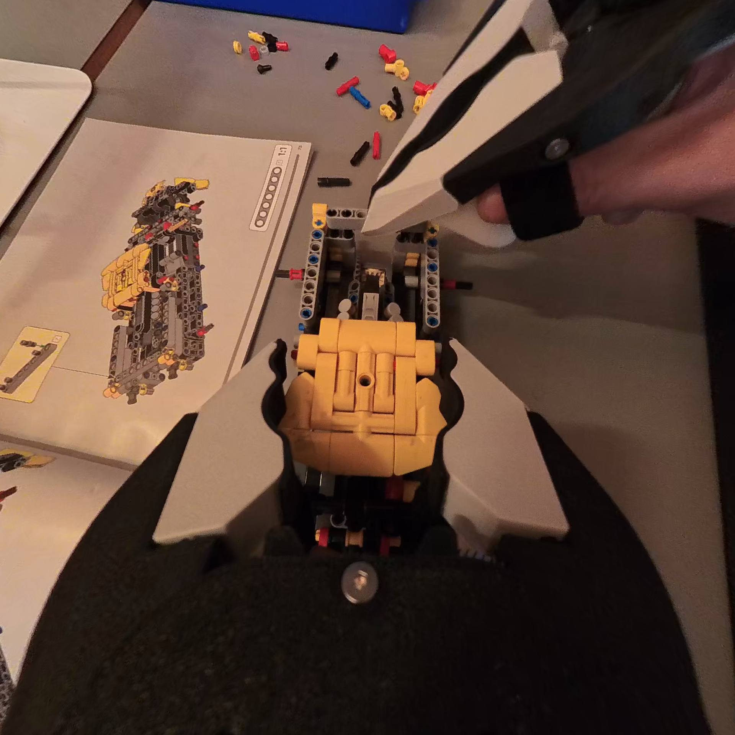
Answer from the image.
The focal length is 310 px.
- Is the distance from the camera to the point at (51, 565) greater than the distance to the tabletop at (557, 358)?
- Nope.
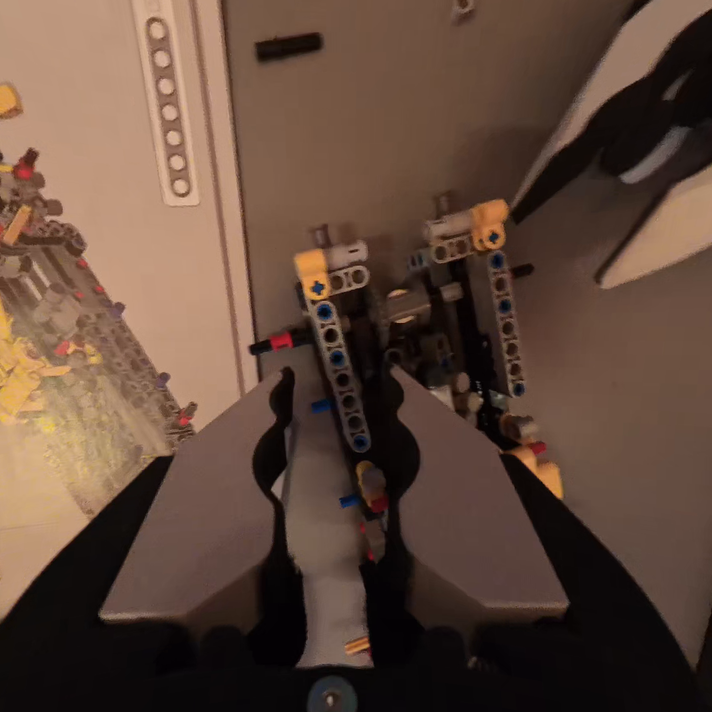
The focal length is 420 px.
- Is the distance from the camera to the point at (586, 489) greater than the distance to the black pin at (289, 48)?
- Yep.
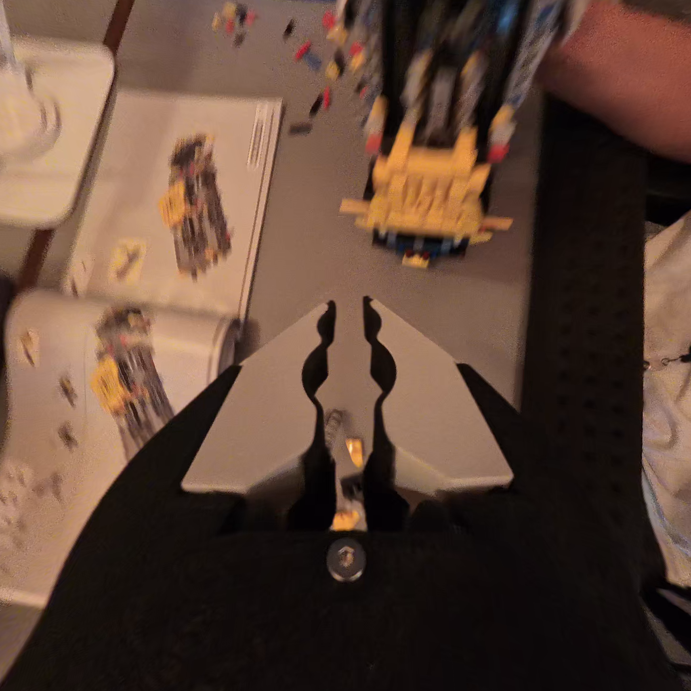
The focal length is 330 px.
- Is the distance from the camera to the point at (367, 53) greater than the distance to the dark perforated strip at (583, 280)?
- Nope.
